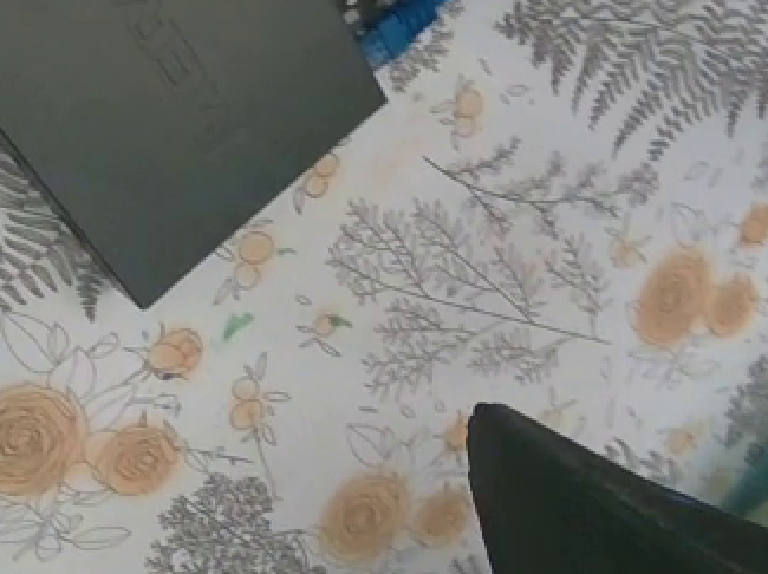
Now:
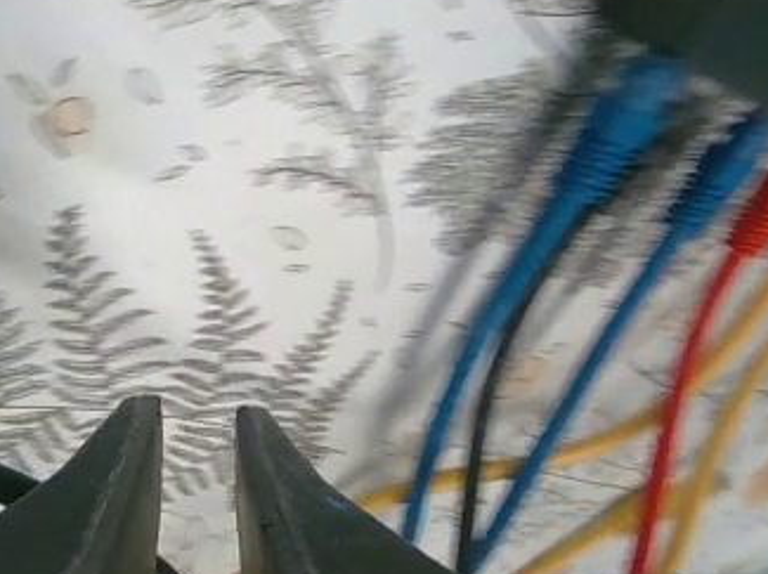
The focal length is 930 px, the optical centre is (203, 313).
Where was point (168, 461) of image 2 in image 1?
[10, 255]
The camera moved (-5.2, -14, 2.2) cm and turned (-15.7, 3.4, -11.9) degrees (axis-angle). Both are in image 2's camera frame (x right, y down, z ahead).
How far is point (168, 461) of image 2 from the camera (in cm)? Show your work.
Match in image 1: (10, 255)
Lens distortion: small
Without the rotation = (10, 255) rotated by (15.7, -3.4, 11.9) degrees = (-17, -62)
Parallax in y = -62 - 461 = -523 px
Pixels from centre = -62 - 313 = -375 px
Depth = (focal length × move down - pixels from centre × move ahead) / parallax = (930 × (-14) - (-375) × 2.2) / (-523) = (-13020 - (-825)) / (-523) = -12195 / (-523) = 23.3 cm
